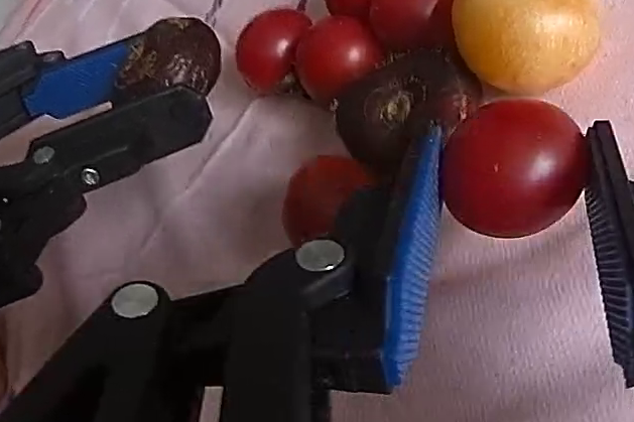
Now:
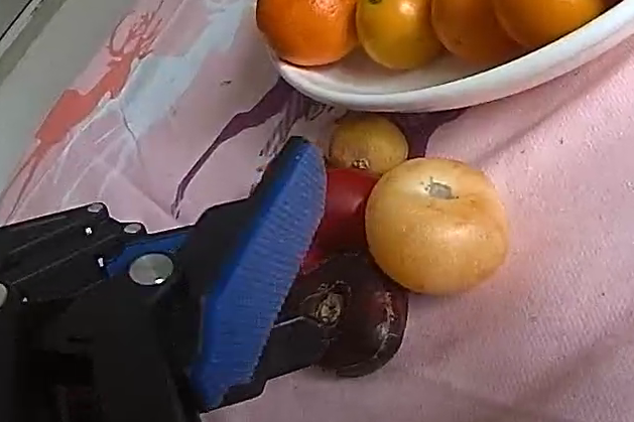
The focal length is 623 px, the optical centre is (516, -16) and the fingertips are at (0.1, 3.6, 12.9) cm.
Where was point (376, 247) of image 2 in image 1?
[464, 37]
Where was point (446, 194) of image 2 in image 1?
out of view
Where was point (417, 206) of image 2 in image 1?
out of view
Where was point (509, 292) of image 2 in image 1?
[601, 91]
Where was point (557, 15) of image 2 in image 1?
out of view
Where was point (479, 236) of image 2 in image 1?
[577, 23]
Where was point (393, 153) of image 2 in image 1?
out of view
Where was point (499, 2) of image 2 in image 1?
out of view
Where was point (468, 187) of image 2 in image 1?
out of view
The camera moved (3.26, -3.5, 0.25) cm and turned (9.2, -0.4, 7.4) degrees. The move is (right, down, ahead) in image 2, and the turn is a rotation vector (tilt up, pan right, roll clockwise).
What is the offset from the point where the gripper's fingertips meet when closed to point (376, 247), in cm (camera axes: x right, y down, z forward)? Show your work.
Match in image 1: (464, 37)
Lens distortion: too large to triangulate
Depth: about 16.0 cm
Right of the camera: about -3.9 cm
Down from the camera: about 7.4 cm
From the fingertips = (right, down, depth) - fingertips = (-3.9, 7.4, 16.0) - (0.1, 3.6, 12.9) = (-4.0, 3.8, 3.1) cm
Between the fingers? no
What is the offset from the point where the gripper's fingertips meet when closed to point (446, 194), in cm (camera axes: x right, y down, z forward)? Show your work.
Match in image 1: out of view, so can't triangulate
Depth: about 16.7 cm
Right of the camera: about -2.0 cm
Down from the camera: about 5.9 cm
From the fingertips = (right, down, depth) - fingertips = (-2.0, 5.9, 16.7) - (0.1, 3.6, 12.9) = (-2.1, 2.3, 3.8) cm
Between the fingers? no
